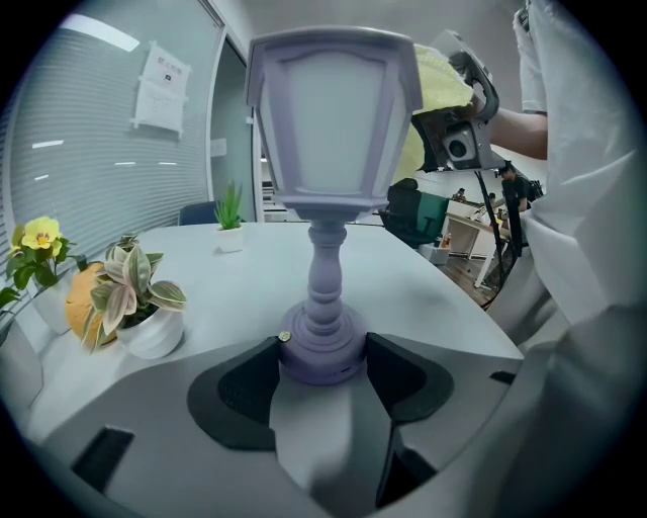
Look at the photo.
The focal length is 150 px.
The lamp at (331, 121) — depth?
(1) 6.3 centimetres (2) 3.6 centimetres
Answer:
(2) 3.6 centimetres
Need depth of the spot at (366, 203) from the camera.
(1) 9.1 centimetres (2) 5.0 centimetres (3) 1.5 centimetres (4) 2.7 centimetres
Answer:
(2) 5.0 centimetres
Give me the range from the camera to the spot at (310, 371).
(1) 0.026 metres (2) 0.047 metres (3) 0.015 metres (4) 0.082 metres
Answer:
(4) 0.082 metres
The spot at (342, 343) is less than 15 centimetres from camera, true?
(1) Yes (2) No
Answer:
(1) Yes
